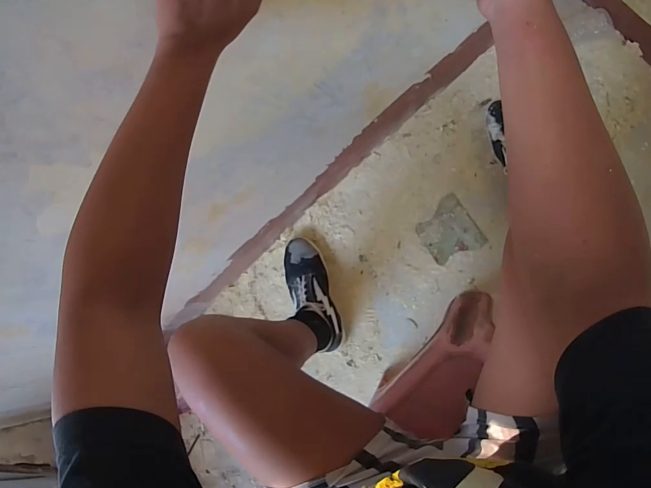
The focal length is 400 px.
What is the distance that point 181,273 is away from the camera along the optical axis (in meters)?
0.751

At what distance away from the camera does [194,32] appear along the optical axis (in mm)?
284

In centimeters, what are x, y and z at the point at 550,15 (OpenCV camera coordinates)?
(15.2, -15.4, 20.7)

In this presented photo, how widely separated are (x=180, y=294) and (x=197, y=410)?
1.471ft

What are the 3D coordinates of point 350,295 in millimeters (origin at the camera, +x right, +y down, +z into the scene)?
(51, 110, 847)

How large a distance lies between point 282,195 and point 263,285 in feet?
0.913

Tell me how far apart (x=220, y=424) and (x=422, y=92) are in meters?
0.662

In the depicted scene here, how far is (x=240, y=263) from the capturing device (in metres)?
0.896

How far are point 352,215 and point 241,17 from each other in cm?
57.4

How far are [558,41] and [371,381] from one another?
29.85 inches

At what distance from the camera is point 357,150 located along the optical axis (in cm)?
76.7

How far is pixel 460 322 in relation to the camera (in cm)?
60.8

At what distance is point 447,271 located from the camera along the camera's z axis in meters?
0.760

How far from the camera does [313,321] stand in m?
0.783

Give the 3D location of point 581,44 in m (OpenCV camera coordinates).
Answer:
(0.511, -0.391, 0.603)

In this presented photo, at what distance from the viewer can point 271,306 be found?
36.98 inches

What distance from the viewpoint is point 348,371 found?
33.54 inches
